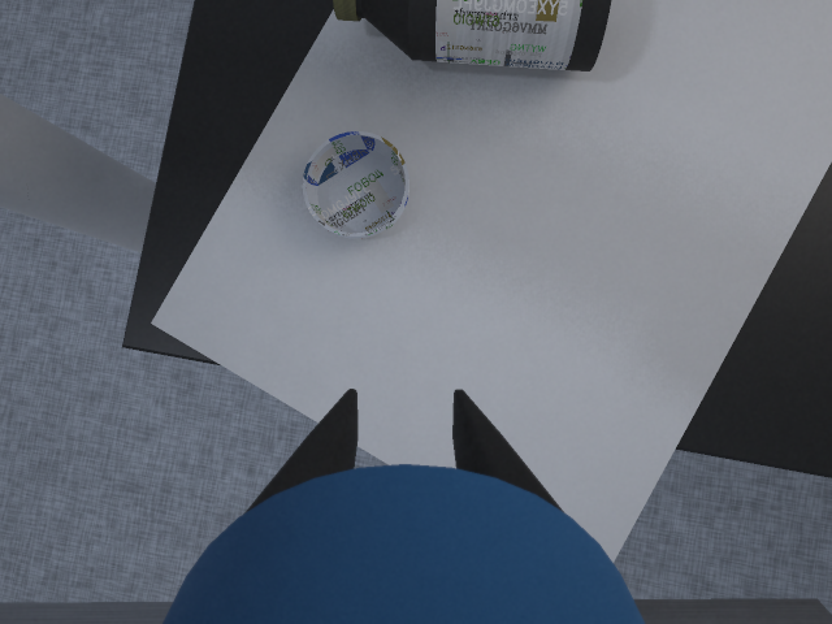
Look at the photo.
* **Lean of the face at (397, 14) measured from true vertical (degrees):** 30
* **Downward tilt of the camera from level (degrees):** 84
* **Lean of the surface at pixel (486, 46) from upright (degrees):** 16
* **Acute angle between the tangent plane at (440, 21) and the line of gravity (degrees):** 38
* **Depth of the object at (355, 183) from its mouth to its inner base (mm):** 18
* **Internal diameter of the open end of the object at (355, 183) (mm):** 62
